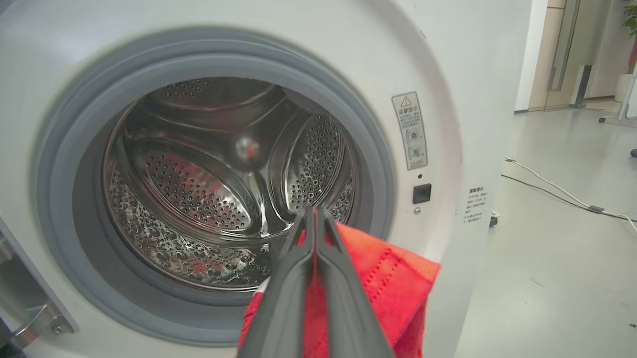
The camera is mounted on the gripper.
The surface at <92, 334> lies at roughly 23 cm from the camera.
From the camera, the surface at <560, 93> is more distant than the surface at <156, 305> by 250 cm.
A straight line from the surface at <99, 266> to the surface at <92, 334> would be 8 cm long.
The surface at <412, 198> lies at a distance from the surface at <156, 305> of about 30 cm.
The distance between the lens and the surface at <304, 91> is 20 cm.
The estimated distance from the surface at <560, 93> to the surface at <214, 23> is 407 cm.
The distance between the lens and the surface at <214, 23> is 17 cm.
